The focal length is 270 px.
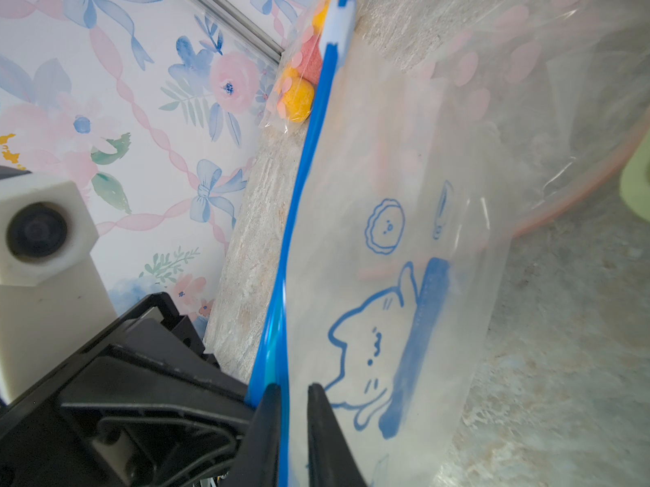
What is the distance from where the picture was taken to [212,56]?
63.7 cm

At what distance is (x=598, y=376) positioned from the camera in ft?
0.59

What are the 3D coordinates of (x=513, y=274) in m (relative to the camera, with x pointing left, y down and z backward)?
(-0.139, 0.021, -0.221)

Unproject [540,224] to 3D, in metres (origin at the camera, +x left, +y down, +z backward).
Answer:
(-0.154, -0.013, -0.217)

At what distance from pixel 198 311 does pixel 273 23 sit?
67.9 cm

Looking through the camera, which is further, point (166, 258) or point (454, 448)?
point (166, 258)

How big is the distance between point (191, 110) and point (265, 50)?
0.26 m

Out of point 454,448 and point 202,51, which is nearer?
point 454,448

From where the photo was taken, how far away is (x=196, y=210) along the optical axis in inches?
24.99

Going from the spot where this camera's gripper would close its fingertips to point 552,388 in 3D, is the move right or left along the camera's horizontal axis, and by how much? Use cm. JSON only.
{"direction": "right", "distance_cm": 15.3}

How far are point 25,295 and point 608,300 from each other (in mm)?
299

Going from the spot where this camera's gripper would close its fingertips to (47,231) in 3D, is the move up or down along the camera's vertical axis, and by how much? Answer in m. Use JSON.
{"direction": "up", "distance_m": 0.055}

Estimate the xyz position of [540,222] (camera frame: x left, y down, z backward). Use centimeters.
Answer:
(-15.4, -1.4, -21.7)

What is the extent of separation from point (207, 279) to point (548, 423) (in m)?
0.65

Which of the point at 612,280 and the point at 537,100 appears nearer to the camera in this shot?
the point at 612,280

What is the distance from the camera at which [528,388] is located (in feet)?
0.65

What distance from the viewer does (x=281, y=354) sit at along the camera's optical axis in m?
0.10

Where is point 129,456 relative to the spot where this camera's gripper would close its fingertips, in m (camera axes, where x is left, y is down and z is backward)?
(0.073, 0.034, -0.013)

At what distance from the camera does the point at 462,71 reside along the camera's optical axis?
0.29 meters

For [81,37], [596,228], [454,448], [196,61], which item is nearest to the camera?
[596,228]

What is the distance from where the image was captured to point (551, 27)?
9.65 inches

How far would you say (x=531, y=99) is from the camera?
24.1 centimetres

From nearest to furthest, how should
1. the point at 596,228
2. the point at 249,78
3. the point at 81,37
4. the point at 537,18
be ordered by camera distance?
1. the point at 596,228
2. the point at 537,18
3. the point at 81,37
4. the point at 249,78

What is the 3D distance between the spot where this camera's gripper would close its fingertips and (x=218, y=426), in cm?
3.2

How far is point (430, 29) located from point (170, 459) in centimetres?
44.0

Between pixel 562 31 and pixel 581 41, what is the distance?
0.061ft

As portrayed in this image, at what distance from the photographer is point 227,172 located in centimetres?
67.7
